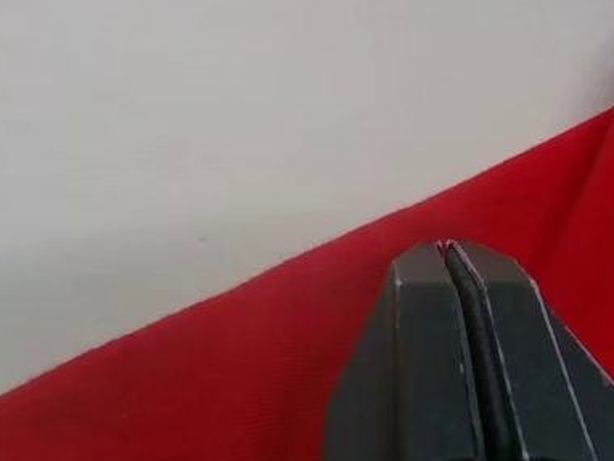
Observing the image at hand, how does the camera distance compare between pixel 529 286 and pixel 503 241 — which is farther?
pixel 503 241

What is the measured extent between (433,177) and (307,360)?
46mm

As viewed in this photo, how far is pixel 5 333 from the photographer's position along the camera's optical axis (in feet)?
0.340

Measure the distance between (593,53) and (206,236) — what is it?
0.323 feet

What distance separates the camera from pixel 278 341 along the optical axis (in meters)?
0.095

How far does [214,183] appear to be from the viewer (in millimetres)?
125

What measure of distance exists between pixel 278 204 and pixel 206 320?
0.029 metres

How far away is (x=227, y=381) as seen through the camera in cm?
9.0

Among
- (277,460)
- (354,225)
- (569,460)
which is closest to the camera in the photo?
(569,460)

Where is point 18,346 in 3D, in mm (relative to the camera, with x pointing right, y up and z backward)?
(-44, -18, -101)

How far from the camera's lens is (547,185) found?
0.112 meters

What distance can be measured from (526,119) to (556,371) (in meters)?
0.078

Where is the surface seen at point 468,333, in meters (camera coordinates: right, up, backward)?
(0.017, -0.011, -0.067)

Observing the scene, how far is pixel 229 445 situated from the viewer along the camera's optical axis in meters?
0.084

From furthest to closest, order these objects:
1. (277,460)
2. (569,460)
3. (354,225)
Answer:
1. (354,225)
2. (277,460)
3. (569,460)

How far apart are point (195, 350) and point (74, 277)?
0.030 meters

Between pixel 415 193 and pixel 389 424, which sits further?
pixel 415 193

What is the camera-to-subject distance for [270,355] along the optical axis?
93 mm

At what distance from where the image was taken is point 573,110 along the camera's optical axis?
127 mm

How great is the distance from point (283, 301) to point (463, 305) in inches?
1.48

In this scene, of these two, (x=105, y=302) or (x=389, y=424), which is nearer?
(x=389, y=424)

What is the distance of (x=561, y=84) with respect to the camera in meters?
0.134

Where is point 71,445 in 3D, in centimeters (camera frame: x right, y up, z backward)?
(-3.0, -2.7, -8.4)
